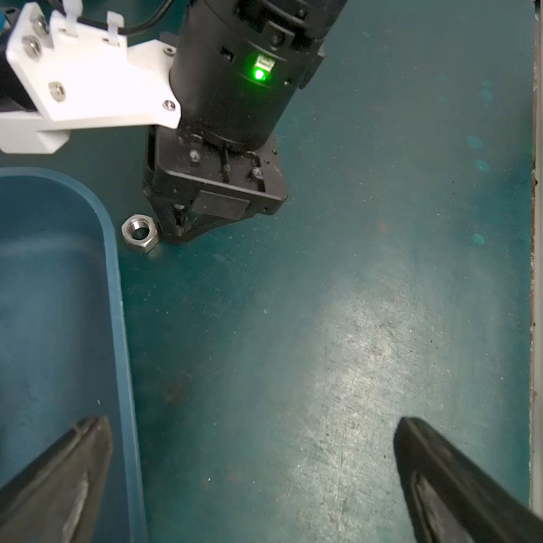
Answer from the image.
Query: Which way should you move, and how far in each direction, so you point directly at the silver nut at (140, 232)? Tell me briefly.
Result: Approximately 0.083 m to the left and 0.005 m up.
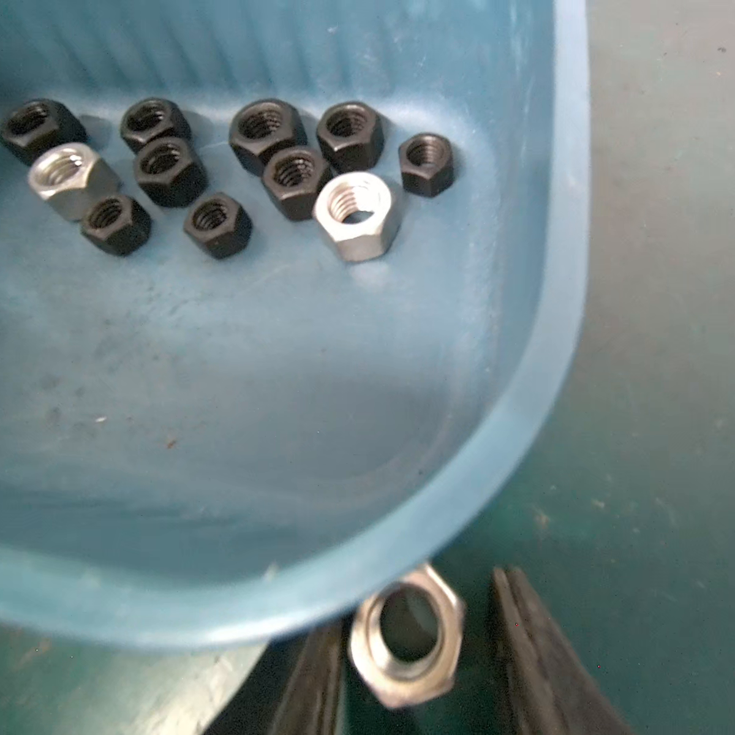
Query: Which way should you move, and how far in each direction, so you point directly at the loose nut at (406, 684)? Tell me briefly.
Result: Approximately 0.000 m to the left and 0.004 m down.
